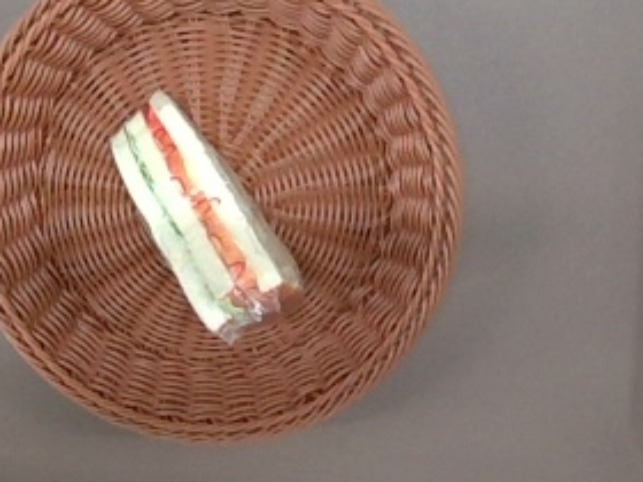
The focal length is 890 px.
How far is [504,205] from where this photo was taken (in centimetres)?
58.7

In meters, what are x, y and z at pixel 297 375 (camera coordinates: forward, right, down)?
(0.567, -0.016, 0.087)

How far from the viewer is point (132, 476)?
610 millimetres

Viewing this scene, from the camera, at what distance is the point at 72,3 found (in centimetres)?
49.2

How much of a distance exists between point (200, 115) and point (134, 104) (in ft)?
0.140

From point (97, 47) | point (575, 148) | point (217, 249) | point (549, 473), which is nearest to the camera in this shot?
point (217, 249)

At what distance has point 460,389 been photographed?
2.003ft

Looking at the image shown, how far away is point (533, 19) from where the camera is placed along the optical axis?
0.564 metres

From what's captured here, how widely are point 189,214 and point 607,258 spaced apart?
0.927 ft

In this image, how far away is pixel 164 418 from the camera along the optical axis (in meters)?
0.551

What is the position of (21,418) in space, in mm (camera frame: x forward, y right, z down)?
(597, -208, 123)

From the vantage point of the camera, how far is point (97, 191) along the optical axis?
556mm

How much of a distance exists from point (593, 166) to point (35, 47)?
344 millimetres

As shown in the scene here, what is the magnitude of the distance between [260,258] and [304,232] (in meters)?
0.107

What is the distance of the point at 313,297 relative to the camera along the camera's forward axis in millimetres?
576

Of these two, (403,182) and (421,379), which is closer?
(403,182)

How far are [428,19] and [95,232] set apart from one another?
0.790 feet

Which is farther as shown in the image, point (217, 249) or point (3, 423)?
point (3, 423)

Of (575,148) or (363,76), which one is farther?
(575,148)

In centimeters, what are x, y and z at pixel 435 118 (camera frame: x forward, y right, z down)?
(51.6, 6.3, -6.7)

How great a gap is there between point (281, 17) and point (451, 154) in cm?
12.6

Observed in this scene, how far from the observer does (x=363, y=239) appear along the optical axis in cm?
57.1

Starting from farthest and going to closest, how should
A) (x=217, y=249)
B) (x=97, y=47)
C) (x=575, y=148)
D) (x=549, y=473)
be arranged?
(x=549, y=473), (x=575, y=148), (x=97, y=47), (x=217, y=249)
